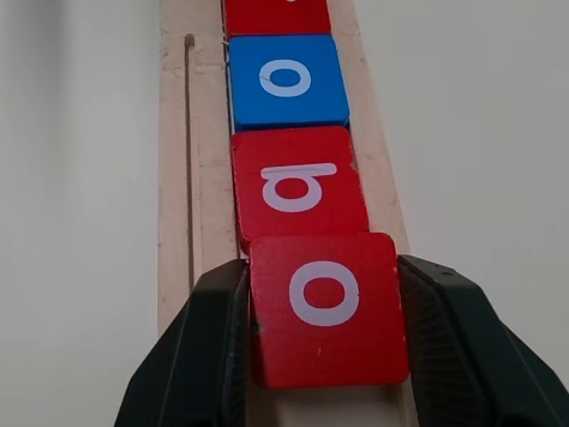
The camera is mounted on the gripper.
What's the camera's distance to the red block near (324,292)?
Around 8.9 cm.
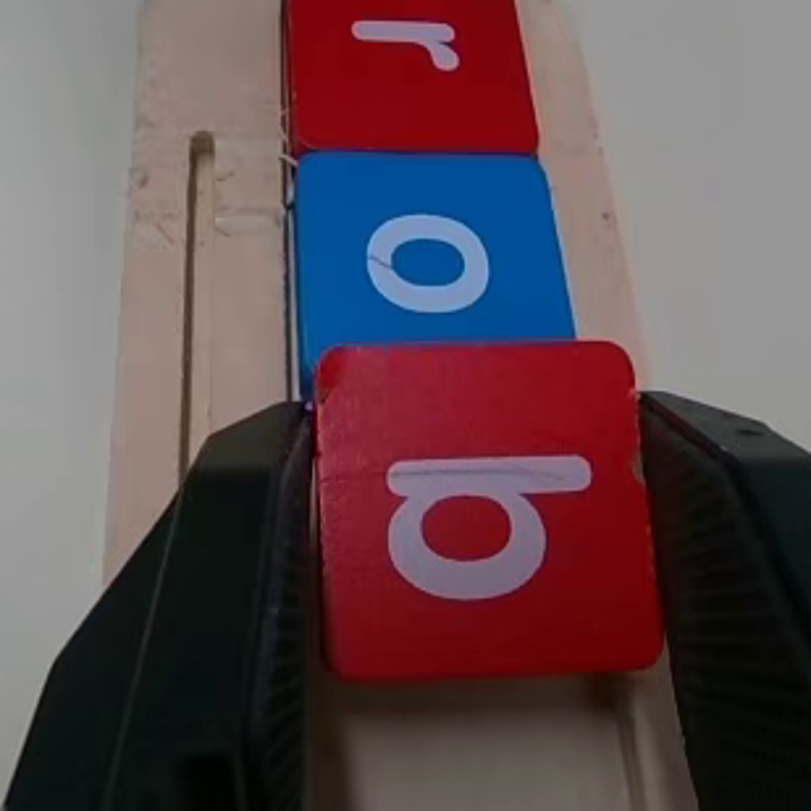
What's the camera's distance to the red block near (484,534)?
Around 9.0 cm.
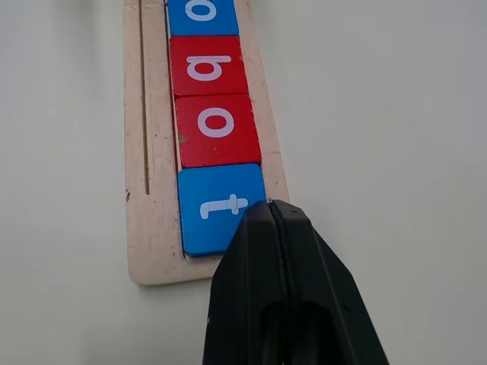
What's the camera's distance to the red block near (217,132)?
Around 11.0 cm.
